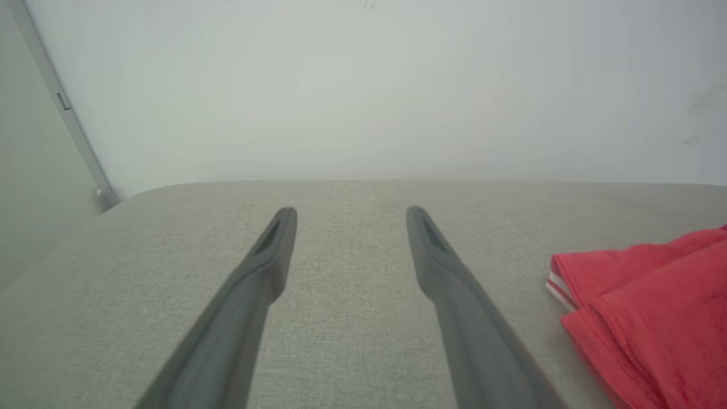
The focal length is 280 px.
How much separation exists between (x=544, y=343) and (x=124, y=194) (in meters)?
0.943

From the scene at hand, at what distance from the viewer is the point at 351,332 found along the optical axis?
0.692 feet

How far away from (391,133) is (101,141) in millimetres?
693

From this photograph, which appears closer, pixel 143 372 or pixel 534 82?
pixel 143 372

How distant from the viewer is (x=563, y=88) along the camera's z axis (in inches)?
21.76

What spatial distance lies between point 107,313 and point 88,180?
0.631 meters

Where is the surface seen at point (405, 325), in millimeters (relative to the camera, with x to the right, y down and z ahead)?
(33, 102, 216)

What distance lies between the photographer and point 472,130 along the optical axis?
0.601 m

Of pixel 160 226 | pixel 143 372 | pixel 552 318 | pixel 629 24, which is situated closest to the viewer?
pixel 143 372

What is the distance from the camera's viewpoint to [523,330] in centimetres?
20.9

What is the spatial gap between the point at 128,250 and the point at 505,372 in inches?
15.11

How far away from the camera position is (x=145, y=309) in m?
0.230

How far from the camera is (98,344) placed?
0.202 m

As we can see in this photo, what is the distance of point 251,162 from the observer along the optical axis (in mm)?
657

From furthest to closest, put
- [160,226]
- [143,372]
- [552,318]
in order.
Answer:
[160,226] → [552,318] → [143,372]

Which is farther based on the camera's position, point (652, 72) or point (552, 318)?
point (652, 72)

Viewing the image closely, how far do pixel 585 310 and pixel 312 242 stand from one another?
0.240 m

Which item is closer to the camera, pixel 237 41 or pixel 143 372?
pixel 143 372

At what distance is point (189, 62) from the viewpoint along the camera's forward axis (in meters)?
0.542

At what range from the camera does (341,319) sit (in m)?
0.220

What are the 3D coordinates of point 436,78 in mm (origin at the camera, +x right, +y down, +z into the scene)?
(144, -233, 547)

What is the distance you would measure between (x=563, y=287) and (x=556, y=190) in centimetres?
23.6

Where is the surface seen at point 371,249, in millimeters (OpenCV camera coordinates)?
(8, 56, 292)
